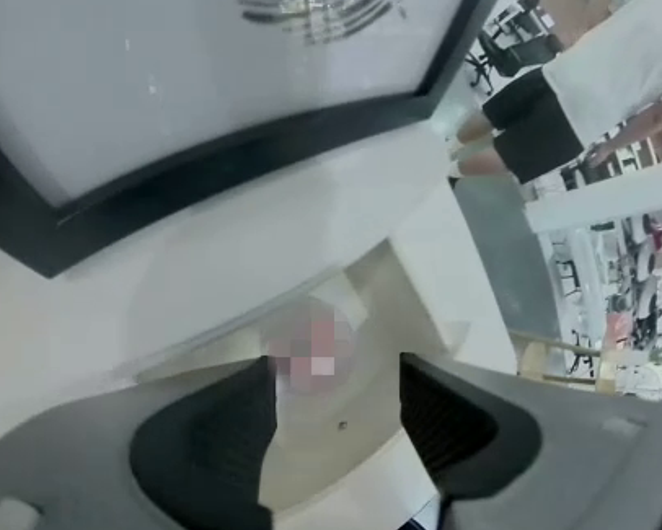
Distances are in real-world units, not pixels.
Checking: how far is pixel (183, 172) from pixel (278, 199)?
~3.0 centimetres

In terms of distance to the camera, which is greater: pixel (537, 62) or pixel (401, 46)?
pixel (537, 62)

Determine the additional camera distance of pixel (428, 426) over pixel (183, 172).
~2.1 centimetres

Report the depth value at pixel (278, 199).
~7.5 centimetres

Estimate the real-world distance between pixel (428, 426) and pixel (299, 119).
~10.5 centimetres

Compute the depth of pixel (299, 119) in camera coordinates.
~6.2 centimetres

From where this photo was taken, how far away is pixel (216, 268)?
~6.8 centimetres

